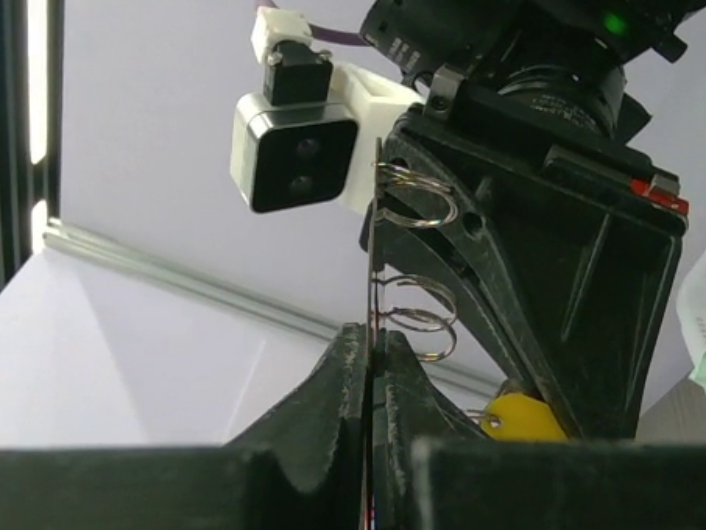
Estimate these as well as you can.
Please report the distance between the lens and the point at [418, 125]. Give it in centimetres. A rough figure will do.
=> around 22 cm
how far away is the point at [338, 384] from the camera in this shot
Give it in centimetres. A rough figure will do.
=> around 10 cm
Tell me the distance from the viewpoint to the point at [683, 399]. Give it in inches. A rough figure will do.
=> around 36 in
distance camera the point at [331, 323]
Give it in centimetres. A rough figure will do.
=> around 104 cm
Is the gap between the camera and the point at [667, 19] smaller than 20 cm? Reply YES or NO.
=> NO
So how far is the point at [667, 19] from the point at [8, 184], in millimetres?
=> around 3476 mm
